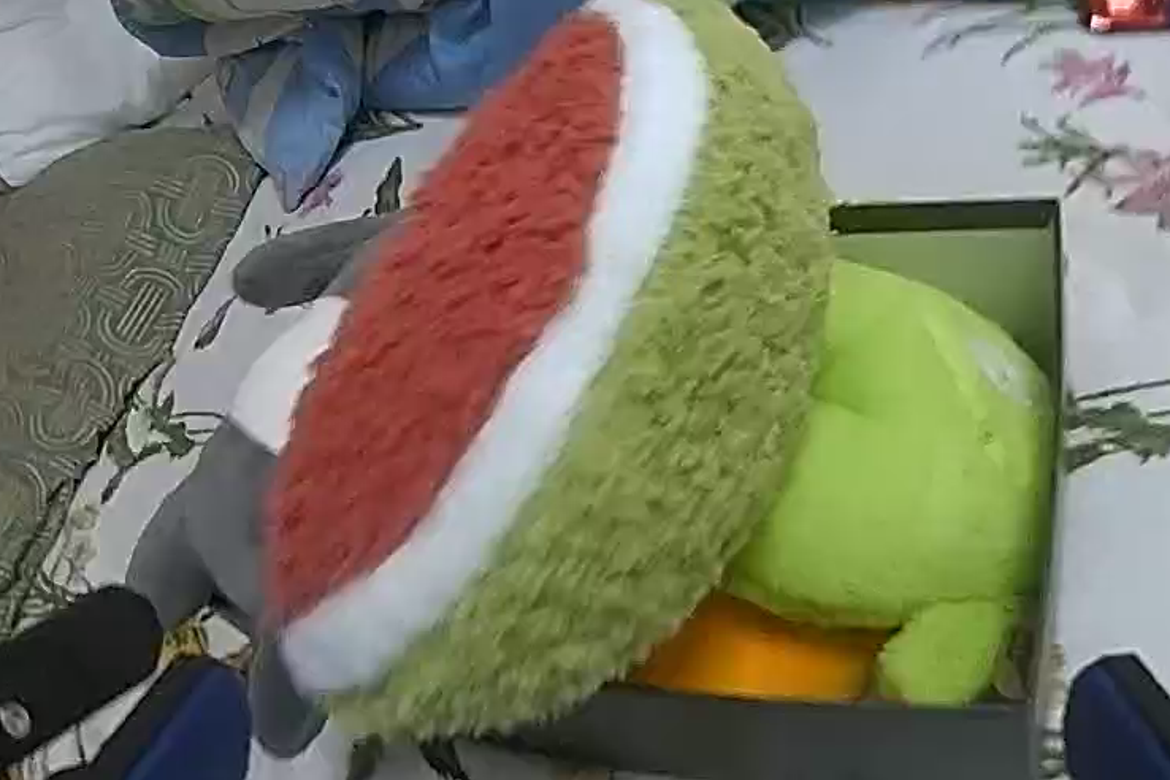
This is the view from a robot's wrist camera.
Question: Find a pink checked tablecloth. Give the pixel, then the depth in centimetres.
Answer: I can't see the pink checked tablecloth here.

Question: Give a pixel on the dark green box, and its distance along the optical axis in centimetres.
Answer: [977, 755], 26.1 centimeters

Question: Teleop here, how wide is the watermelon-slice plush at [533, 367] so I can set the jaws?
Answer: 11.8 centimeters

